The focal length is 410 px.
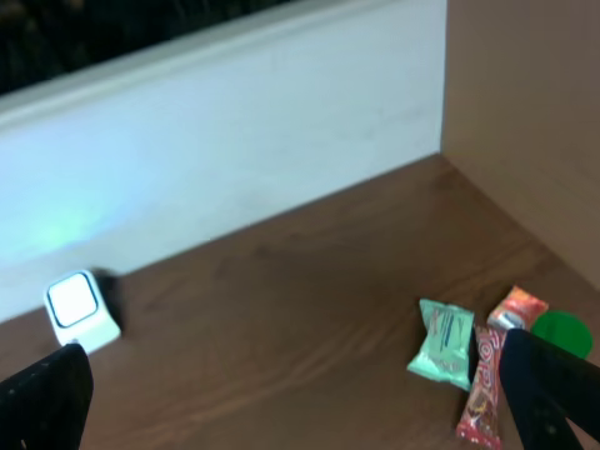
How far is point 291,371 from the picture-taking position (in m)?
0.637

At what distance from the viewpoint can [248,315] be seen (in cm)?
71.7

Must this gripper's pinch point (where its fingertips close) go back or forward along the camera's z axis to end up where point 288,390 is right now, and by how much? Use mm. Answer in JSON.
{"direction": "forward", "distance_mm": 522}

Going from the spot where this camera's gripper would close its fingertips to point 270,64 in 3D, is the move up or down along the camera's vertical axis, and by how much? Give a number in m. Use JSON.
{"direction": "up", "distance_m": 0.293}

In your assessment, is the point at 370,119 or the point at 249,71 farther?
the point at 370,119

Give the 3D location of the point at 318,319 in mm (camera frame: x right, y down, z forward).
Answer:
(30, 161, 694)

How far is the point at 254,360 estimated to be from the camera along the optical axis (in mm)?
658

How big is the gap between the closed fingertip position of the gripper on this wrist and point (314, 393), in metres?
0.559

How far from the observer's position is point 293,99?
705 mm

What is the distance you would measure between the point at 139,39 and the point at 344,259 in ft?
1.723

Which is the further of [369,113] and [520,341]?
[369,113]

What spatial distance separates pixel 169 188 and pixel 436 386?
54.4 cm

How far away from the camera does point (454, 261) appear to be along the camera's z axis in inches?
29.06

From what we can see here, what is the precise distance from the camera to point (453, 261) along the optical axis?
0.738 m

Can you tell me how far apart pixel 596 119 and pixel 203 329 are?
0.665 metres

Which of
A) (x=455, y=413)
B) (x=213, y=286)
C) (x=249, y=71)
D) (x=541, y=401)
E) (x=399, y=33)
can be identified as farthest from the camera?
(x=213, y=286)

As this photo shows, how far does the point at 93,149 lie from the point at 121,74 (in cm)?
12.8

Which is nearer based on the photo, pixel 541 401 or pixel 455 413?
pixel 541 401

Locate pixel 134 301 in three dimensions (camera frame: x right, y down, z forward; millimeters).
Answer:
(-320, 148, 770)

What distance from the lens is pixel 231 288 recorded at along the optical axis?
2.504 feet

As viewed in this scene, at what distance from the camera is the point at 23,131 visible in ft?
1.874

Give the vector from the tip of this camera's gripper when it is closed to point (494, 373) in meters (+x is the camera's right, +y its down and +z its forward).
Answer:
(0.274, 0.172, 0.478)

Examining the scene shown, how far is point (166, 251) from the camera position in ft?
2.683

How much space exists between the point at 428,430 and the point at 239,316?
0.346 metres

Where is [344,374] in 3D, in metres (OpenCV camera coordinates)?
(0.067, 0.228, 0.623)

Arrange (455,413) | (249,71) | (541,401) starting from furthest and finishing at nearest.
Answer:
(249,71) > (455,413) > (541,401)

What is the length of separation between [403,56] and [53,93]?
579 millimetres
